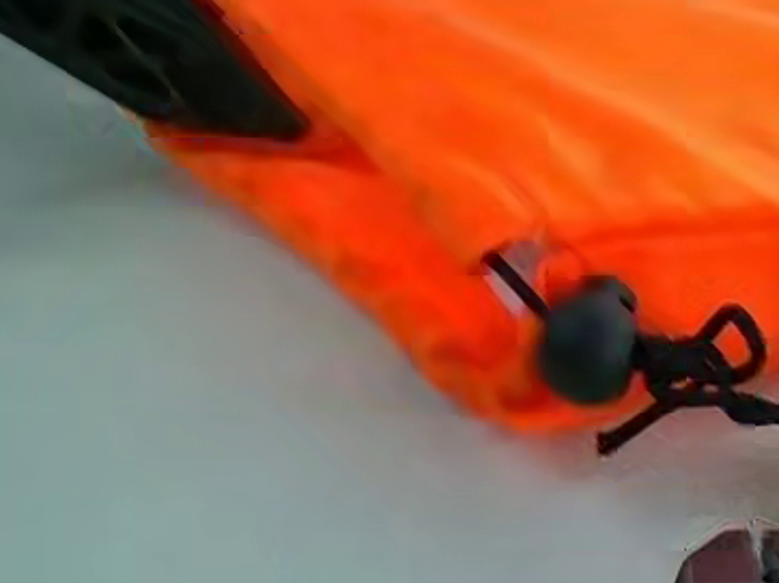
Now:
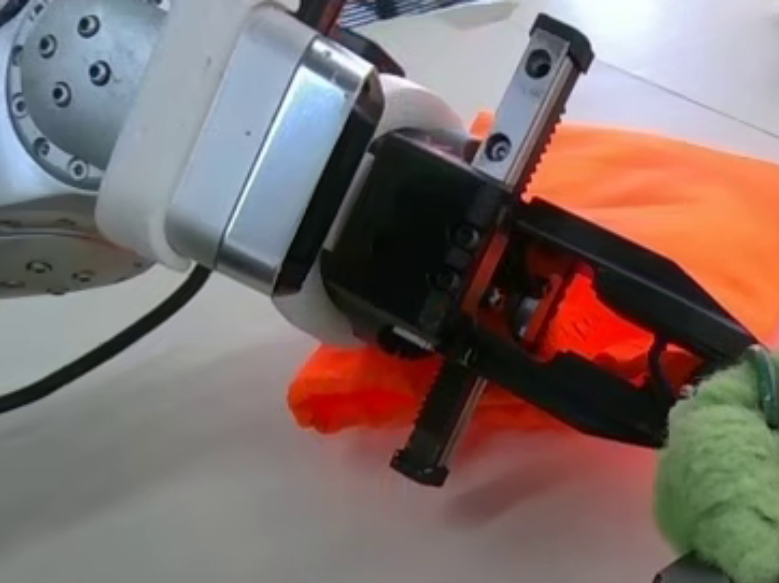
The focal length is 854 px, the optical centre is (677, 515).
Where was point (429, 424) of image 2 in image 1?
moved
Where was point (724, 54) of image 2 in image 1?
out of view
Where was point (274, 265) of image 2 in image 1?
moved
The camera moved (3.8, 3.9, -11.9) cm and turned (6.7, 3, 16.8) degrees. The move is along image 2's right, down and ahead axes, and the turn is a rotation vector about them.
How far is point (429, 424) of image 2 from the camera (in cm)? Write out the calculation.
Match in image 1: it moved, so can't triangulate
Estimated depth ≈ 21.1 cm
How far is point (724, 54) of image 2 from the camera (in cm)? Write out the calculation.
Match in image 1: out of view, so can't triangulate
Estimated depth ≈ 52.4 cm
